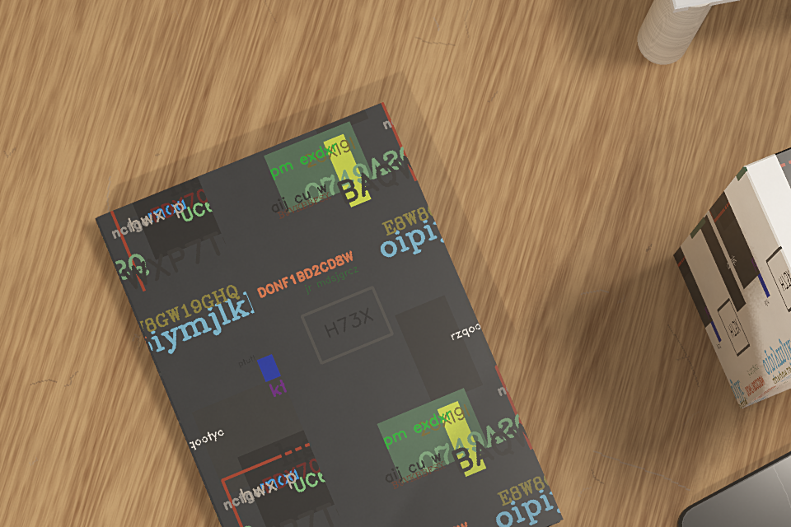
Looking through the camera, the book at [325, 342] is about 1.25 m away.
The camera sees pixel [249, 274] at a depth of 1.25 m.
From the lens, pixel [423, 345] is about 1.25 m away.
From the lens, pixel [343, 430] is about 1.24 m away.
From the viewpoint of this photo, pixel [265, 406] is 1.24 m away.
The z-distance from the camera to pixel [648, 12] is 1.26 m.
